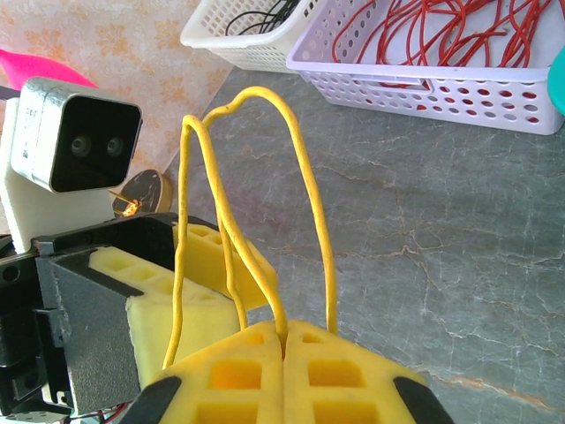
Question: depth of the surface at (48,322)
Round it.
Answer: approximately 5 inches

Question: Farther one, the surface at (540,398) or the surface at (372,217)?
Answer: the surface at (372,217)

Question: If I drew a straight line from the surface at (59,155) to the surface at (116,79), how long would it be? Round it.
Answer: approximately 21 inches

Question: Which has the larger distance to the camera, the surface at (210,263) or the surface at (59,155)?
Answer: the surface at (210,263)

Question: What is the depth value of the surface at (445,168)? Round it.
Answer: approximately 12 inches

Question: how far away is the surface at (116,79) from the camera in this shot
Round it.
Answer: approximately 23 inches

